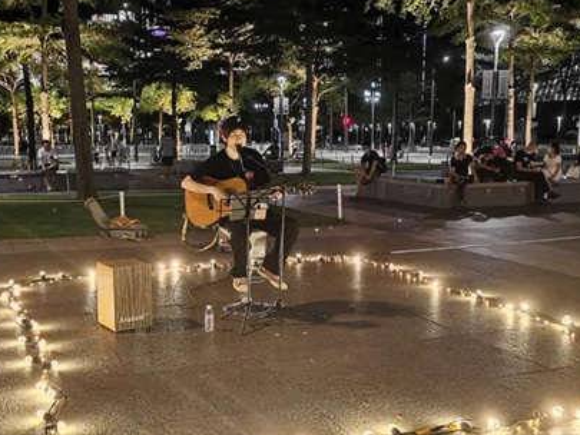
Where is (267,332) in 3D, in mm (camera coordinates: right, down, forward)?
(-218, 1089, 6950)

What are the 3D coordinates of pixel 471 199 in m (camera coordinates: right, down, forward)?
(4.29, -0.41, 17.78)

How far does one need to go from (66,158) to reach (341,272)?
144 ft

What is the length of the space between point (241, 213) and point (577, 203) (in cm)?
1379

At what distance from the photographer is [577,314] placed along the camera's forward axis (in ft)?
25.8

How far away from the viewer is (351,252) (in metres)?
11.7

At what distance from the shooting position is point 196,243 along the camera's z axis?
458 inches

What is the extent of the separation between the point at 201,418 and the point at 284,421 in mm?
553

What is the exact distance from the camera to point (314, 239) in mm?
13039

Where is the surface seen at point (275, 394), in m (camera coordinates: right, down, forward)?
(-0.10, 1.29, 5.33)

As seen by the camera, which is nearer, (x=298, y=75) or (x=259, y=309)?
(x=259, y=309)

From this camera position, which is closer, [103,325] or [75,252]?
[103,325]

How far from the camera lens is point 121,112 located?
61.5m

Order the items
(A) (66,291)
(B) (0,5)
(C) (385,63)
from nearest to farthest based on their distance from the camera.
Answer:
(A) (66,291) → (B) (0,5) → (C) (385,63)

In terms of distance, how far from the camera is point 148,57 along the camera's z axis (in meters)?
47.9

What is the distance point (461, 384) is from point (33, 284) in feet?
18.6

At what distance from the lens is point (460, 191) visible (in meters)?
17.7

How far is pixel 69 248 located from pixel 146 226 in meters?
1.76

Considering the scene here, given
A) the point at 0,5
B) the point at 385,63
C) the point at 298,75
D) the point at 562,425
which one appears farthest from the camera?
the point at 298,75

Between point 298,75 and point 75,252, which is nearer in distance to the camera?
point 75,252

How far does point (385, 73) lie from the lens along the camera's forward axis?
3313 centimetres

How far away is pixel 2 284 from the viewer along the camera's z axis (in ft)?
29.7

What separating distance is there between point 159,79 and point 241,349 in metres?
40.9
